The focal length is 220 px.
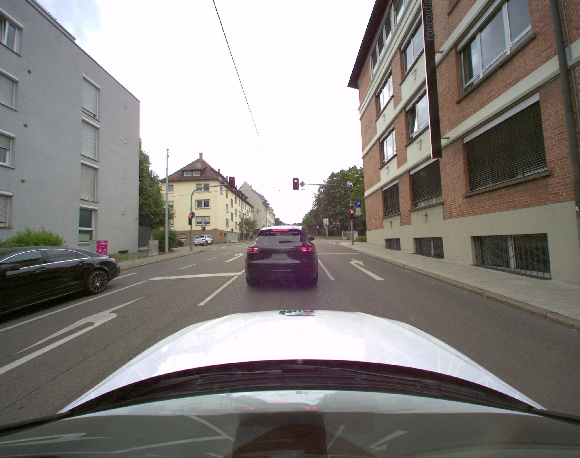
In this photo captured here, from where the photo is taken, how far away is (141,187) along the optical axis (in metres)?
19.1

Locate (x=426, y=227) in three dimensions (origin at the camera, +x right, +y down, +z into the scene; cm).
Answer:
(651, -3, 1069)

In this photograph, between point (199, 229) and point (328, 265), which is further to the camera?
point (199, 229)

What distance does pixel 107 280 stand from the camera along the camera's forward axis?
249 inches

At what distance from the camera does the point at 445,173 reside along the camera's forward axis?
926cm

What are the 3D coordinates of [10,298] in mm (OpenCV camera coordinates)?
(-5451, 1353, 4174)

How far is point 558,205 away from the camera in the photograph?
5.32 meters

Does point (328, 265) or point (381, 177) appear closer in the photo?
point (328, 265)

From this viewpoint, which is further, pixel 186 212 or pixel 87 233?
pixel 186 212

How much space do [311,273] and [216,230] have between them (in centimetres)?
3494

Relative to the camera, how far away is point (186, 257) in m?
15.3

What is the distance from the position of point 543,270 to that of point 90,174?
867 inches

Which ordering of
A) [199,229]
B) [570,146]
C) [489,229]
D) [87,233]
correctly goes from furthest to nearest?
1. [199,229]
2. [87,233]
3. [489,229]
4. [570,146]

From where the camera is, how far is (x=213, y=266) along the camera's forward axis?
973 cm

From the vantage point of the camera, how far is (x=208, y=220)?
3766 cm

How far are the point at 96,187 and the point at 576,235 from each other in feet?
71.7

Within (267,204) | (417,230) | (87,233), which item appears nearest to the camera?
(417,230)

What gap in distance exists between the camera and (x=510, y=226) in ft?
21.4

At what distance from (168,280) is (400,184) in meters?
13.0

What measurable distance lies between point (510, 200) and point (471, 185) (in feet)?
5.73

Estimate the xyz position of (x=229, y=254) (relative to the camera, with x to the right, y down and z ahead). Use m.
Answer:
(-4.62, 1.89, 15.56)

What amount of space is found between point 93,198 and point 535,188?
21312mm

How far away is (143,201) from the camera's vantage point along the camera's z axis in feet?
61.3
